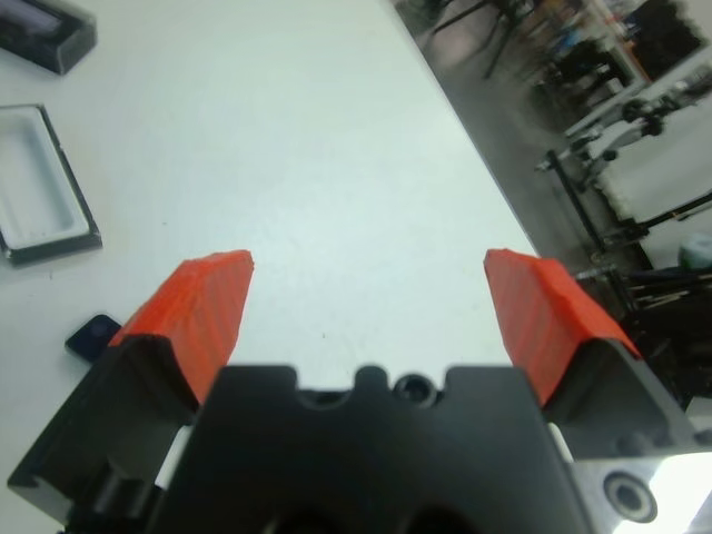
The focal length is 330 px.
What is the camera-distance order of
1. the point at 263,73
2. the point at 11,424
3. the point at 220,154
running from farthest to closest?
the point at 263,73
the point at 220,154
the point at 11,424

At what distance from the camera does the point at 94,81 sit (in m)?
0.256

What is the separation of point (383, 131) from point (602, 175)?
281.2 cm

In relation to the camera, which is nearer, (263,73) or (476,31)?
(263,73)

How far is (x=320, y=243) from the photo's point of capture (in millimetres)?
314

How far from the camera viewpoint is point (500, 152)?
6.964ft

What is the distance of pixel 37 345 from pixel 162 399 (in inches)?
6.93

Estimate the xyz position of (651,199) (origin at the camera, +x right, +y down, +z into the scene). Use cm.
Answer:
(203.5, -63.3, 234.6)

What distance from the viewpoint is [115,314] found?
0.210 meters

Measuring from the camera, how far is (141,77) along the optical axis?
279 mm

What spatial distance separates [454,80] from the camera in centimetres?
216.4

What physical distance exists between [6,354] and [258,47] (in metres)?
0.369

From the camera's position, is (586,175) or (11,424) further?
(586,175)

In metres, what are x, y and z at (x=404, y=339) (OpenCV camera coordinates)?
(0.037, 0.051, 0.324)

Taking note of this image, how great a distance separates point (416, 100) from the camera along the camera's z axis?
50.2 cm

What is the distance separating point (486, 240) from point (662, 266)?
2761 millimetres

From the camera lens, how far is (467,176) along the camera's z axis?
49.9 cm

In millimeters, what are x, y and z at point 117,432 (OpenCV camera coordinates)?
(-49, 28, 65)

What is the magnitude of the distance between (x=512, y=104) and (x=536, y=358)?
303.0 centimetres

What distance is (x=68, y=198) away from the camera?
0.663 feet

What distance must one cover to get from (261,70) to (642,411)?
1.398 feet

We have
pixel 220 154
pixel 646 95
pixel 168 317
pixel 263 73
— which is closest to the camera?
pixel 168 317
